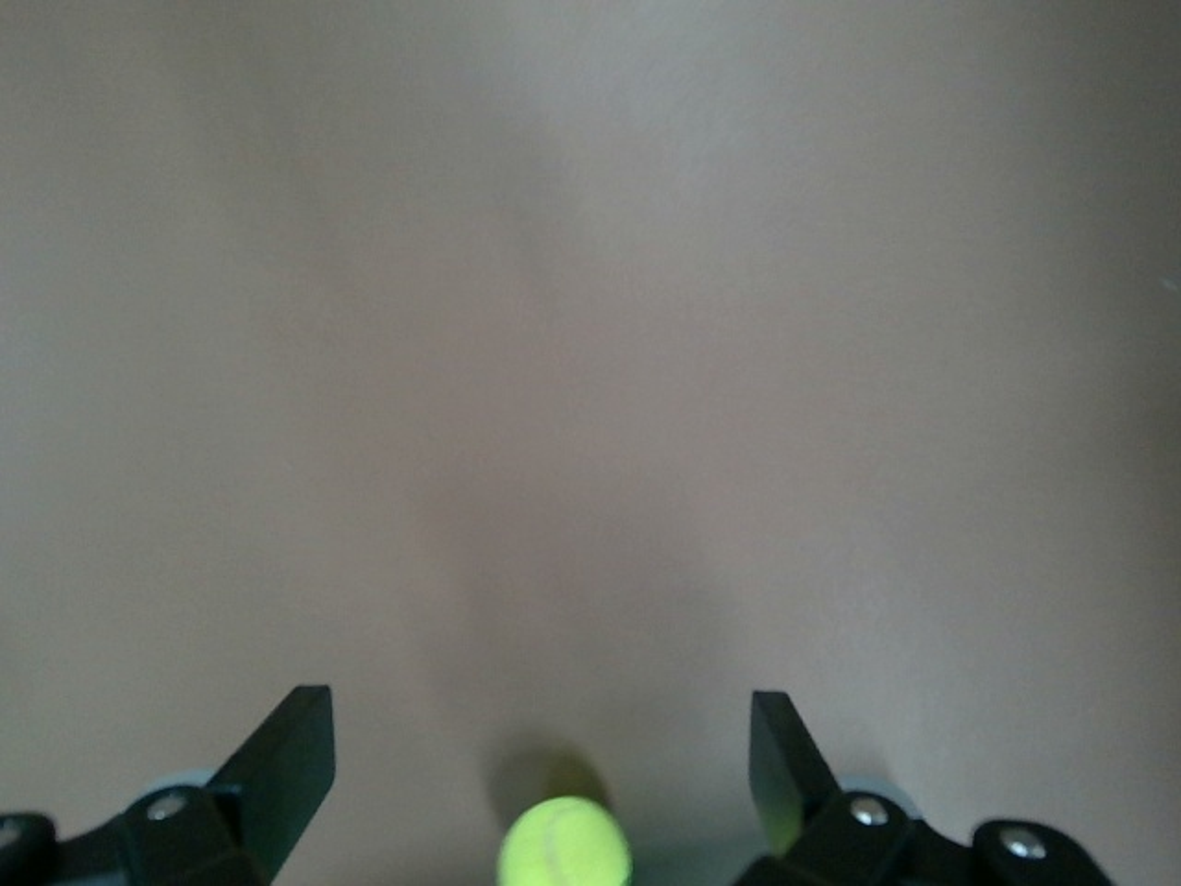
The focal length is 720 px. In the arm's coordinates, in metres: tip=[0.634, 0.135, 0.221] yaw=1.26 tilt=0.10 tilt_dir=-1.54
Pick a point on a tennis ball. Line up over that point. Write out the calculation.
Tennis ball: at (563, 850)
Where the gripper would land: (608, 495)
Offset right in the picture ≈ -0.022 m
Offset up in the picture ≈ -0.175 m
Picture right, in the arm's axes = (cos(yaw), sin(yaw)) = (cos(1.26), sin(1.26)) = (0.306, 0.952)
Picture up, in the arm's axes = (-sin(yaw), cos(yaw)) = (-0.952, 0.306)
Move = offset right · picture right + offset up · picture up = -0.022 · (0.306, 0.952) + (-0.175) · (-0.952, 0.306) = (0.160, -0.074) m
New position = tip + move = (0.634, 0.135) + (0.160, -0.074) = (0.794, 0.061) m
Length of the move = √(0.160² + (-0.074)²) = 0.176 m
Already lined up (within 0.02 m)? 0.176 ≥ 0.02, so no
